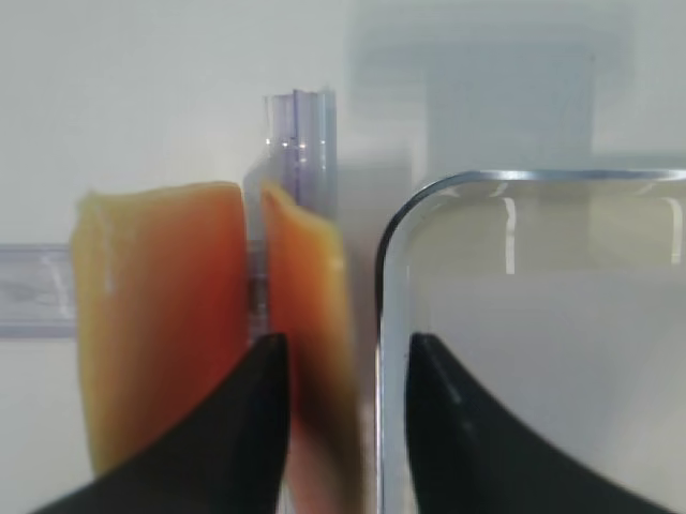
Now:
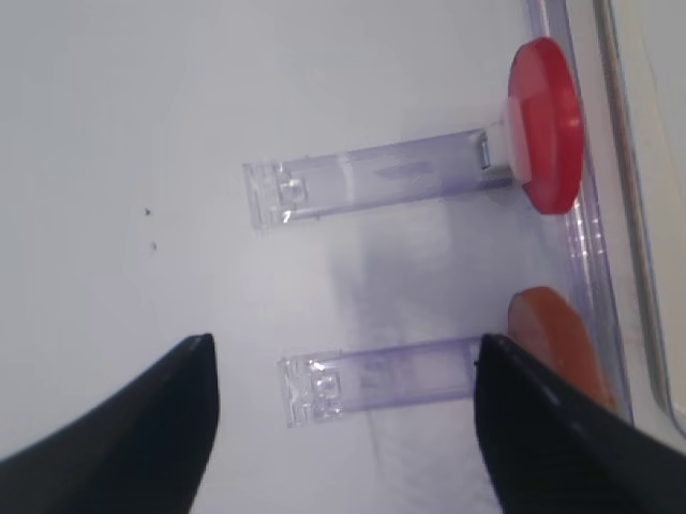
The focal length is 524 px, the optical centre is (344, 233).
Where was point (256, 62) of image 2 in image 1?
out of view
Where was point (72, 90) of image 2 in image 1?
out of view
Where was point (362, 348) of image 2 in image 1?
out of view
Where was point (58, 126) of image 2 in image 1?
out of view
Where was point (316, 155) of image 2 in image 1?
out of view
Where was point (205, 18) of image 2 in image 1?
out of view
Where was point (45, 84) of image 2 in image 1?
out of view
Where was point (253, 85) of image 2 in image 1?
out of view
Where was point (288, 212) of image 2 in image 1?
out of view
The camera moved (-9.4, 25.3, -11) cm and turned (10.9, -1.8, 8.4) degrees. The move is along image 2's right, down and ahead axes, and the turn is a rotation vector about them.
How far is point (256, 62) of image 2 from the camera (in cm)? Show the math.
Same point in image 1: out of view, so can't triangulate
Depth ≈ 30.3 cm
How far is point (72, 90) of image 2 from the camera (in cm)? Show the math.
Same point in image 1: out of view, so can't triangulate
Depth ≈ 31.2 cm
